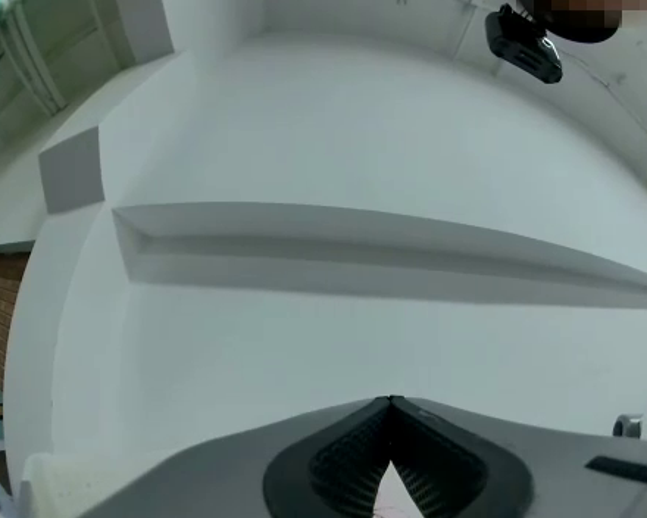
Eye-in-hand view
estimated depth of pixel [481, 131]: 0.678 meters
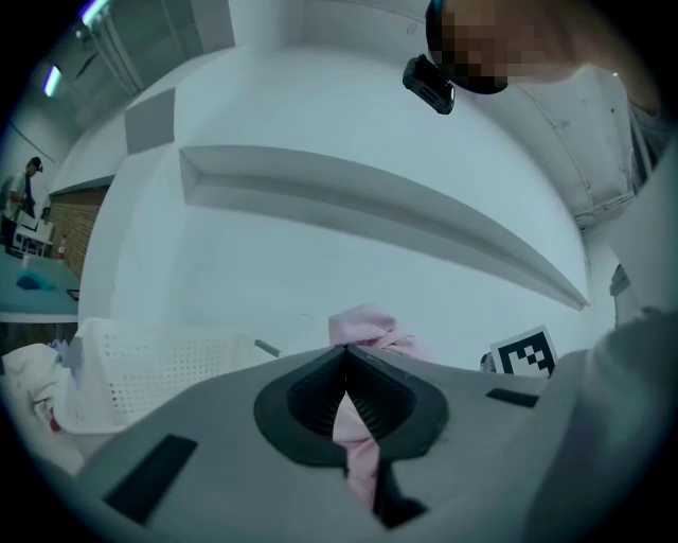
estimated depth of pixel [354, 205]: 0.549 meters
